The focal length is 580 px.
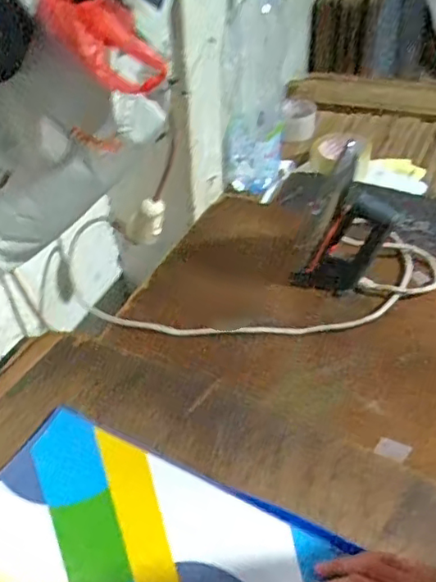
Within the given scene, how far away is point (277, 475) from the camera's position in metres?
0.67

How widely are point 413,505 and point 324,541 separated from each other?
0.11 meters

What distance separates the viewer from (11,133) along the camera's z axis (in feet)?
1.73

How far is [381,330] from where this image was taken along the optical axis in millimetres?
807

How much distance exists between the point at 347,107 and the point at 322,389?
2.504 ft

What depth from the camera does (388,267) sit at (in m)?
0.91

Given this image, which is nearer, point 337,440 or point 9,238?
point 9,238

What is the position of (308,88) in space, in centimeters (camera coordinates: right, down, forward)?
(19.4, -43.6, 133.2)

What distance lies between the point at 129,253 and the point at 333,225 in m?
0.43

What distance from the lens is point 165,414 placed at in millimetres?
736

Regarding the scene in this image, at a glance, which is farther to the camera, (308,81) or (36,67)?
(308,81)

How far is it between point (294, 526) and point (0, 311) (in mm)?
518

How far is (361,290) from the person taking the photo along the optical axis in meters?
0.84

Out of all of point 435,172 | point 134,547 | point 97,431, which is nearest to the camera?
point 134,547

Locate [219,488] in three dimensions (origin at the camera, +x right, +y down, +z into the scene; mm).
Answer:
(2, 220, 634)

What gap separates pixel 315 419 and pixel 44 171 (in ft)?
1.40

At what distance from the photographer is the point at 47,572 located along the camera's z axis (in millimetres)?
575

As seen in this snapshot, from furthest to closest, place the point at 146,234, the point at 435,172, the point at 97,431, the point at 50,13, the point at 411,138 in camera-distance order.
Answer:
the point at 411,138
the point at 435,172
the point at 146,234
the point at 97,431
the point at 50,13

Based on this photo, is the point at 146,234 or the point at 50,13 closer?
the point at 50,13

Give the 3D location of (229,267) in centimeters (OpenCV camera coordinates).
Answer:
(1.8, -3.6, 95.1)

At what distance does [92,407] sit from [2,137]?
1.187ft

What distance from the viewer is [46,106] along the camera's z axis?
0.50 metres

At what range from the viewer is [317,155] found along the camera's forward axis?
112.9 centimetres
